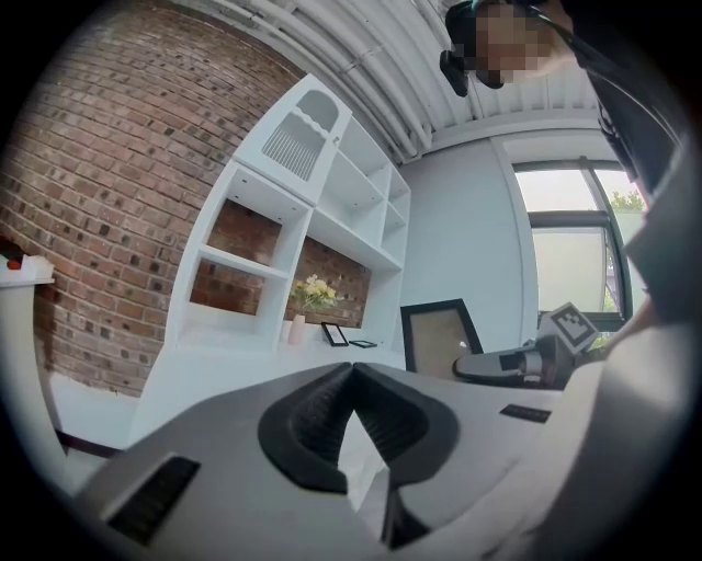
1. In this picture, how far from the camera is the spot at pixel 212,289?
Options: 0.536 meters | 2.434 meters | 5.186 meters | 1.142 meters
0.536 meters
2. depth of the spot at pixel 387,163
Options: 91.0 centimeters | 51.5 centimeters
91.0 centimeters
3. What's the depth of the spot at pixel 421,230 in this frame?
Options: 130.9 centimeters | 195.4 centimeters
130.9 centimeters
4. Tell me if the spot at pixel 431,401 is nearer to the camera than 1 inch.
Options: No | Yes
No
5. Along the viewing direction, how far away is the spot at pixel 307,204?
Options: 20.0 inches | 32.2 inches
20.0 inches
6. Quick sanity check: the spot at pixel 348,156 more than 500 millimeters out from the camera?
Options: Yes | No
Yes
